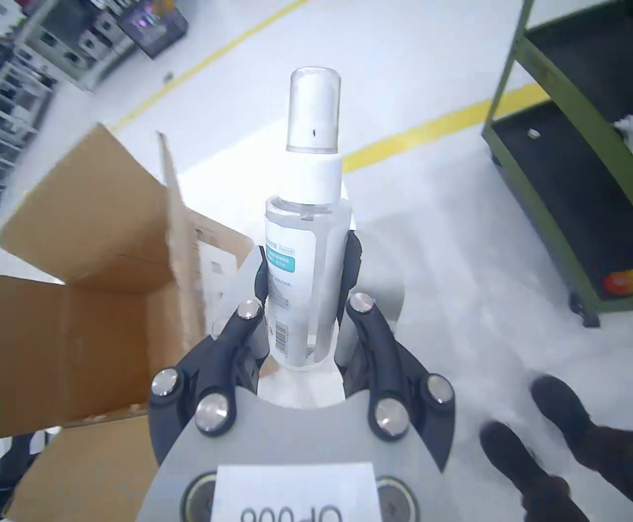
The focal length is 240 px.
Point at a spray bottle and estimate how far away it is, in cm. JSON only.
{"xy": [308, 218], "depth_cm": 9.3}
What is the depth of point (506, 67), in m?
0.559
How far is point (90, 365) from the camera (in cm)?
40.9
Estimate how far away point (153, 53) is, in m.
2.281
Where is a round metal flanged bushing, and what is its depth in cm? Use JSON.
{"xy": [163, 383], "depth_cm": 6.8}
